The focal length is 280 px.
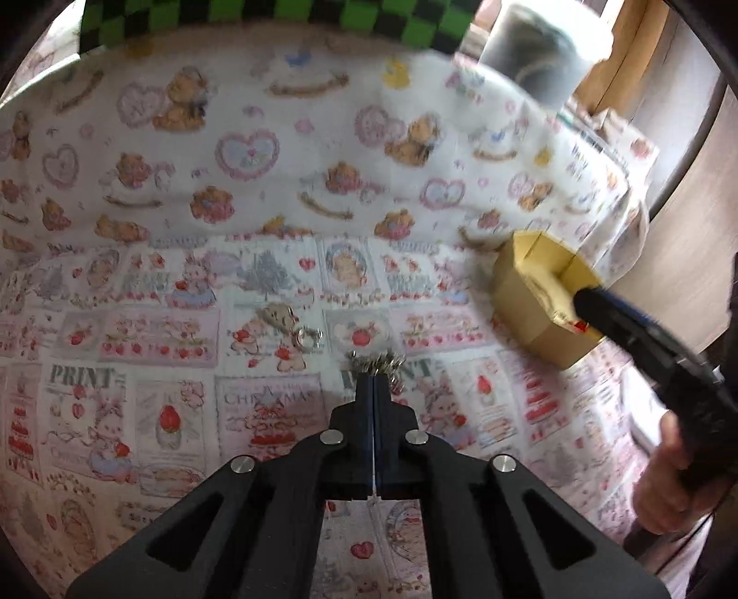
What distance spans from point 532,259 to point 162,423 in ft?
1.07

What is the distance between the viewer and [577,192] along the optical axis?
0.19m

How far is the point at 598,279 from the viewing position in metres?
0.21

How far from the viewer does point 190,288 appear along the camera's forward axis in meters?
0.14

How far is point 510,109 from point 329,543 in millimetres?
256

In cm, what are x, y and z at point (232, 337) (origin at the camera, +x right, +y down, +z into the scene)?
(-7.0, 1.5, 13.6)

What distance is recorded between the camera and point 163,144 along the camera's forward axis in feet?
0.34

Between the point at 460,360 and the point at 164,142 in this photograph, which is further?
the point at 460,360

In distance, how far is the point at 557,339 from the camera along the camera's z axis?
0.17 m

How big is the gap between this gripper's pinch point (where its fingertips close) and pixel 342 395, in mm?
17

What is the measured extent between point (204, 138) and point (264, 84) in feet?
0.14

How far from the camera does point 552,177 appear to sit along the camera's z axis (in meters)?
0.18

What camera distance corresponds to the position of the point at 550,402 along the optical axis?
0.555 feet

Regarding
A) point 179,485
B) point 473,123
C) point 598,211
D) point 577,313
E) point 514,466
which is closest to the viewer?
point 514,466

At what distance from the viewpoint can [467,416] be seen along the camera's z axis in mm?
147

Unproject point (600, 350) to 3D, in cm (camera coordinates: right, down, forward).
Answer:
(27.6, 5.1, 24.8)

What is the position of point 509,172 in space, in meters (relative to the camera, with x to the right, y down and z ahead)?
(0.108, -0.102, 0.176)

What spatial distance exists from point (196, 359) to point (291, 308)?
6.0 cm

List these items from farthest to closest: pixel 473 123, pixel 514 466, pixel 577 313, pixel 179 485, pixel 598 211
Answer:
pixel 598 211 > pixel 473 123 > pixel 577 313 > pixel 179 485 > pixel 514 466

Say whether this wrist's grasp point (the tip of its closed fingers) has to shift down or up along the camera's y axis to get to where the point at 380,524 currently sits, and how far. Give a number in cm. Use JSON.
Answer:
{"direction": "down", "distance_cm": 6.6}

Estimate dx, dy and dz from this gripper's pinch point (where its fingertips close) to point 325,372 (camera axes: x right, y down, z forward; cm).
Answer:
(-2.1, -0.2, 1.1)

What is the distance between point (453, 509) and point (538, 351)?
0.18 meters

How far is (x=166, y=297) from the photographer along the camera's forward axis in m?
0.13

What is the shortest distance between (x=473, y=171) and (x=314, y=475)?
0.651 ft

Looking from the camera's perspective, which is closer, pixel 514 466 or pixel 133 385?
pixel 514 466

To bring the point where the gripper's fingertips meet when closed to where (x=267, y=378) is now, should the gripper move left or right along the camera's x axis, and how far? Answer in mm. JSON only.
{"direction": "left", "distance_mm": 49}

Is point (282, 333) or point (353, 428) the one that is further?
point (282, 333)
